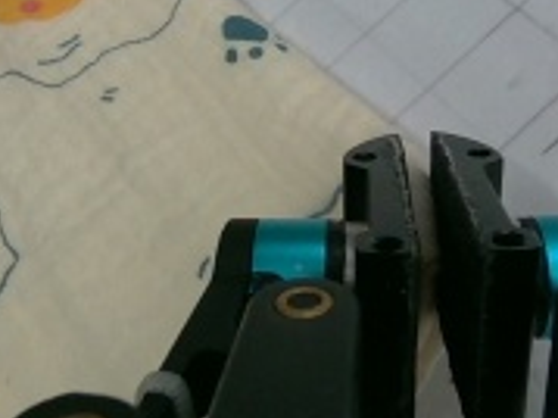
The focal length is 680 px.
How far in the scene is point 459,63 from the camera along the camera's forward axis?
130mm

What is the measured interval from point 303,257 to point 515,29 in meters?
0.075

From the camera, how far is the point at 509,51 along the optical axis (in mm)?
127

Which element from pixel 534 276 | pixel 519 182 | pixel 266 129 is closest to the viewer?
pixel 534 276

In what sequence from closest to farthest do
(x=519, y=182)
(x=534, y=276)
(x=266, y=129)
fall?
(x=534, y=276) < (x=519, y=182) < (x=266, y=129)

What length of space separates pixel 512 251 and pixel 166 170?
92mm

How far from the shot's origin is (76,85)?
16.7 centimetres

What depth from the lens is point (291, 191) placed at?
4.90 inches

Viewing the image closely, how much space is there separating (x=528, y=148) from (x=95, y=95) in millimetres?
100

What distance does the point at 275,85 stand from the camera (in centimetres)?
14.5

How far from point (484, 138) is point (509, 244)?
52 mm

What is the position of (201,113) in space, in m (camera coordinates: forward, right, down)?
(0.150, -0.017, -0.021)

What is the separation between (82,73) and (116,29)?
0.014 m

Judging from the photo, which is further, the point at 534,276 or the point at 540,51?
the point at 540,51

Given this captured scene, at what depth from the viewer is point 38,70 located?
174mm

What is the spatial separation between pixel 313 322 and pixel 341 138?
0.241ft

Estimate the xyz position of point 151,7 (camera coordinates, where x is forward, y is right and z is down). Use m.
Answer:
(0.167, -0.031, -0.049)

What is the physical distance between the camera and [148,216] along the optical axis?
0.146m

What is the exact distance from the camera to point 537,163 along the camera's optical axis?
0.386 feet

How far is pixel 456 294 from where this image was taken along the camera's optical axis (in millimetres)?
85

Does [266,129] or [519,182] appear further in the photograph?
[266,129]

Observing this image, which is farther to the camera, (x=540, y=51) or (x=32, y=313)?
(x=32, y=313)

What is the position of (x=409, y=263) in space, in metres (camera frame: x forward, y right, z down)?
(0.075, 0.015, 0.006)
